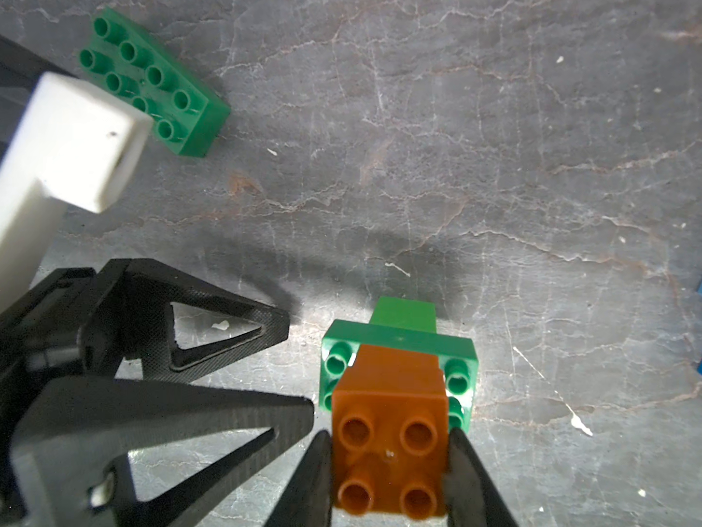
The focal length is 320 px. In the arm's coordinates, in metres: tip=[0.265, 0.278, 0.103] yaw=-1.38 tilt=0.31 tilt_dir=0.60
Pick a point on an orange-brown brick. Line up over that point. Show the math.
Orange-brown brick: at (390, 404)
Where the gripper would land: (391, 444)
Error right in the image ≈ 0.000 m
Error up in the image ≈ 0.016 m
Image right, in the arm's axes = (cos(yaw), sin(yaw)) = (cos(-1.38), sin(-1.38)) = (0.190, -0.982)
Image up, in the arm's axes = (-sin(yaw), cos(yaw)) = (0.982, 0.190)
Move = error right * image right + error up * image up = 0.000 * (0.190, -0.982) + 0.016 * (0.982, 0.190) = (0.016, 0.003) m
New position = tip + move = (0.265, 0.278) + (0.016, 0.003) = (0.281, 0.281) m
Distance to move = sqrt(0.016^2 + 0.003^2) = 0.016 m
Lined up already (within 0.02 m)? 0.016 < 0.02, so yes
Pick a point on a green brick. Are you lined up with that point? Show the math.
Green brick: at (126, 62)
Where the gripper would land: (391, 444)
Error right in the image ≈ -0.137 m
Error up in the image ≈ 0.124 m
Image right, in the arm's axes = (cos(yaw), sin(yaw)) = (cos(-1.38), sin(-1.38)) = (0.190, -0.982)
Image up, in the arm's axes = (-sin(yaw), cos(yaw)) = (0.982, 0.190)
Move = error right * image right + error up * image up = -0.137 * (0.190, -0.982) + 0.124 * (0.982, 0.190) = (0.096, 0.158) m
New position = tip + move = (0.265, 0.278) + (0.096, 0.158) = (0.361, 0.436) m
Distance to move = sqrt(0.096^2 + 0.158^2) = 0.185 m
Lined up (within 0.02 m)? 0.185 >= 0.02, so no
